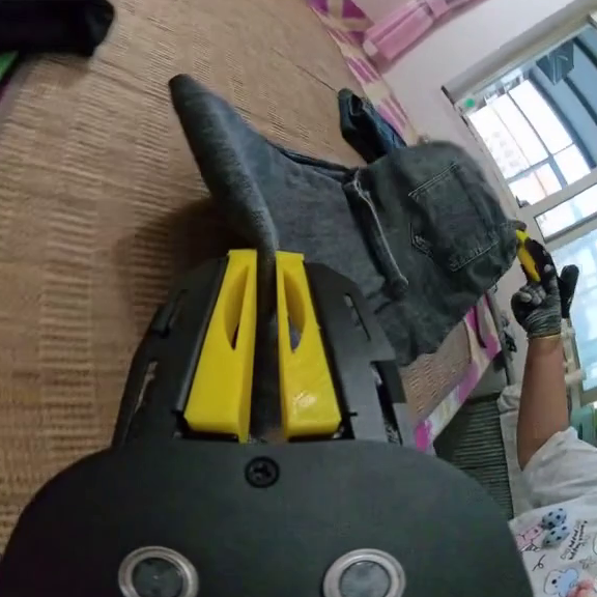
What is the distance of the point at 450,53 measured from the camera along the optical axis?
1150 mm

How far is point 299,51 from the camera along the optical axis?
0.570 m

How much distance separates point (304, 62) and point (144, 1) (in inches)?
16.90

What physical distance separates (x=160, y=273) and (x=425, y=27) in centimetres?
202.5

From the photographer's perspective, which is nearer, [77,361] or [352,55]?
[77,361]

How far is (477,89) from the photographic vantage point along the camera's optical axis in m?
1.173

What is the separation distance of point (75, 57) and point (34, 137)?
0.114m

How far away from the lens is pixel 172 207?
218 mm

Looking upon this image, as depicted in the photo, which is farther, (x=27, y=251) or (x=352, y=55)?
(x=352, y=55)

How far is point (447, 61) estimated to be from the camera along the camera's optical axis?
1177 millimetres

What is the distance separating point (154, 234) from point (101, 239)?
0.042 metres

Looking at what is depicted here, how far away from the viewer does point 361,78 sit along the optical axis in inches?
40.22

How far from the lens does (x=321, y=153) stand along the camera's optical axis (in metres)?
0.438

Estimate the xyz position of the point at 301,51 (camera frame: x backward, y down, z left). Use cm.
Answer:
(-58.1, -63.3, -2.0)

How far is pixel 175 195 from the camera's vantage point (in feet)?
0.732

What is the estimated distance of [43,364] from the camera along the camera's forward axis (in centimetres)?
12.8

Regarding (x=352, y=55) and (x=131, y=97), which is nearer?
(x=131, y=97)

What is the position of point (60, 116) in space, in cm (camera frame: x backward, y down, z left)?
(-15.2, -13.8, 19.1)

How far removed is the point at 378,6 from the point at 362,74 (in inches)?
33.71

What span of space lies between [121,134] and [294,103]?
0.352 metres

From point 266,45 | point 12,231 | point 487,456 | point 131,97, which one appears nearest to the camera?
point 12,231

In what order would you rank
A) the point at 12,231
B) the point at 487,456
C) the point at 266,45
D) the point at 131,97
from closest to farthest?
the point at 12,231, the point at 131,97, the point at 266,45, the point at 487,456

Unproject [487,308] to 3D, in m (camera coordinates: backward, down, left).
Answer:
(-1.113, 0.069, -0.804)
